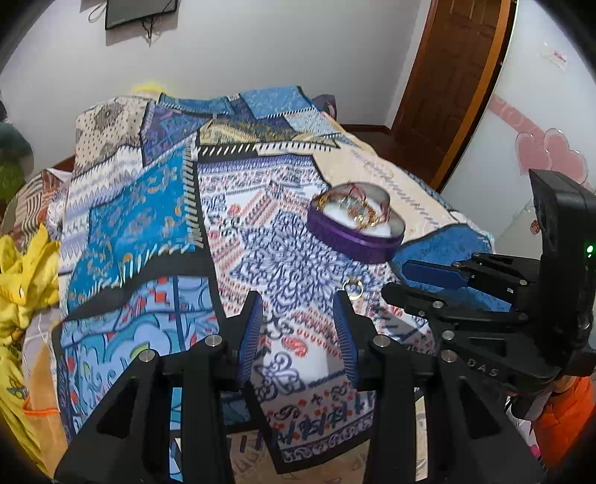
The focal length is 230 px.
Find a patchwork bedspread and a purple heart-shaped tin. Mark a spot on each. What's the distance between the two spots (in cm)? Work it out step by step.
Patchwork bedspread: pixel (149, 209), depth ≈ 20.6 cm
Purple heart-shaped tin: pixel (354, 242), depth ≈ 21.2 cm
Difference in the image plane ≈ 21.5 cm
Depth difference = 21.2 - 20.6 = 0.6 cm
Straight-line distance = sqrt(difference in the image plane^2 + depth difference^2) = sqrt(21.5^2 + 0.6^2) = 21.5 cm
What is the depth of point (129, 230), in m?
0.185
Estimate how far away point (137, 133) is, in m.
0.363
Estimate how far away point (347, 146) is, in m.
0.401
